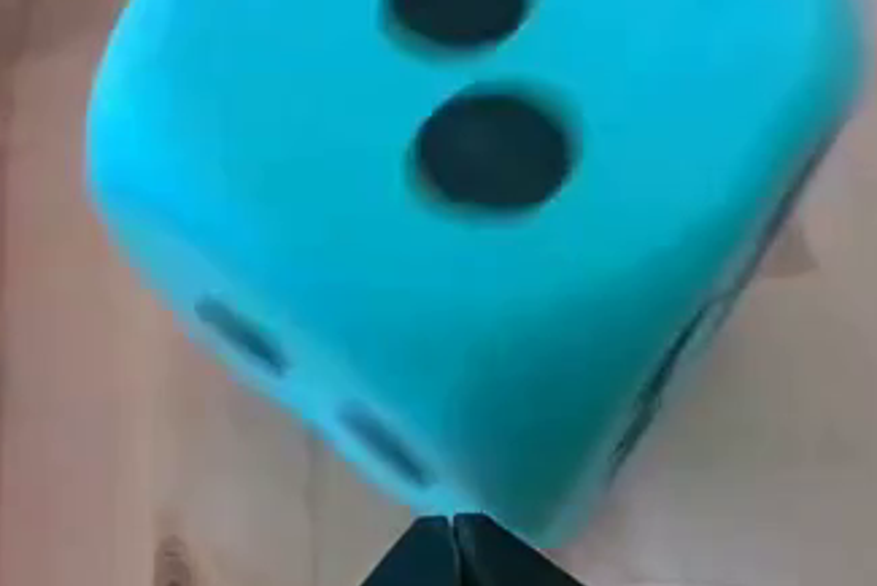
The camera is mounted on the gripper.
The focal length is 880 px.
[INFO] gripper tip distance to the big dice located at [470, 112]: 0.052 m
